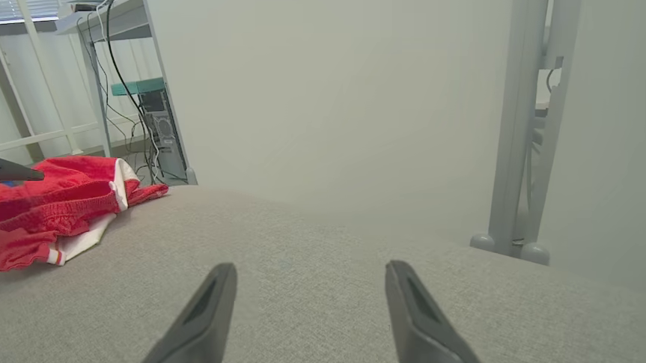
more remote of the spot at pixel (620, 93) and the spot at pixel (183, 329) = spot at pixel (620, 93)
the spot at pixel (259, 86) camera distance (cm) = 87.0
depth reading for the spot at pixel (222, 237) (cm) = 38.4
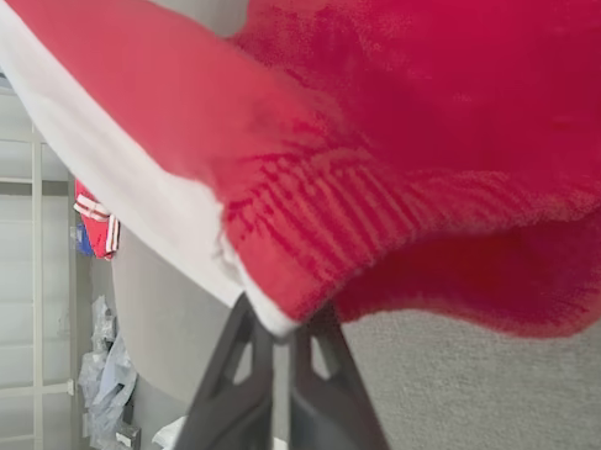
more remote of the spot at pixel (353, 41) and the spot at pixel (539, 63) = spot at pixel (353, 41)
the spot at pixel (346, 28) camera distance (cm) = 20.3
depth reading for the spot at pixel (600, 264) (cm) = 13.3
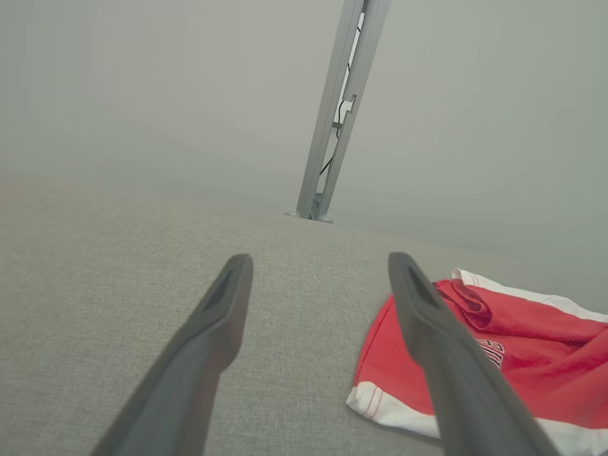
more remote of the spot at pixel (278, 130) and the spot at pixel (335, 239) = spot at pixel (278, 130)
the spot at pixel (377, 357) camera distance (cm) = 25.0
depth reading for the spot at pixel (558, 430) (cm) = 20.2
